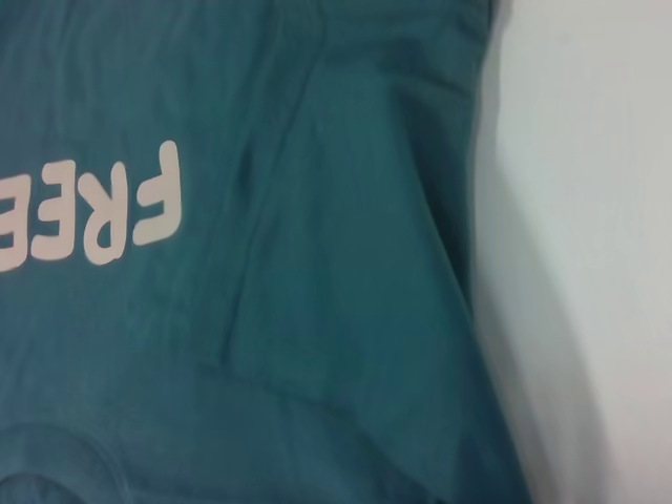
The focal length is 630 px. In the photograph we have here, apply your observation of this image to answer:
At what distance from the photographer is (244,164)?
11.29 inches

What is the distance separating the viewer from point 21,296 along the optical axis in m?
0.353

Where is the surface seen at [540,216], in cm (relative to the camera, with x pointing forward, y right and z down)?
(22.3, 6.9, -1.3)

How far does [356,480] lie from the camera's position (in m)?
0.232

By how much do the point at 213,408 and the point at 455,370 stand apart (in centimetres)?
11.1

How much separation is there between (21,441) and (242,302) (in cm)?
14.7

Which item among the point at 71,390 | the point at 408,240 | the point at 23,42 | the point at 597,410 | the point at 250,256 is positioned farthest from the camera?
the point at 23,42

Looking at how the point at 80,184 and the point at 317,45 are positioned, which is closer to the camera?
the point at 317,45

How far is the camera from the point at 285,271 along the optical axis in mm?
264

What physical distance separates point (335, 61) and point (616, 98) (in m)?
0.113

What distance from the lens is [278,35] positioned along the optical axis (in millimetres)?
291

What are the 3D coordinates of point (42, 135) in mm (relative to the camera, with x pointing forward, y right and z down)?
(367, -171, -68)

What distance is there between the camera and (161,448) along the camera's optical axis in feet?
0.923

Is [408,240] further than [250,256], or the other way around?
[250,256]

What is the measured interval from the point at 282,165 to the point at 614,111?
0.431ft

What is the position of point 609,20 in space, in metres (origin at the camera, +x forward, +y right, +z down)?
(0.221, 0.092, -0.080)

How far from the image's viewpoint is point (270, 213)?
27.3cm

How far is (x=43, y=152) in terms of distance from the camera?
1.193 ft

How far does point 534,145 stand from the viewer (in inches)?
8.95

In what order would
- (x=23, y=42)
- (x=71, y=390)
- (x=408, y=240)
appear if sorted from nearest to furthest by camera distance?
(x=408, y=240), (x=71, y=390), (x=23, y=42)

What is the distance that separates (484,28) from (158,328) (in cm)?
19.2

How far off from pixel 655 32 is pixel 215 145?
18.5 cm

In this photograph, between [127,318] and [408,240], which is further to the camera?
[127,318]
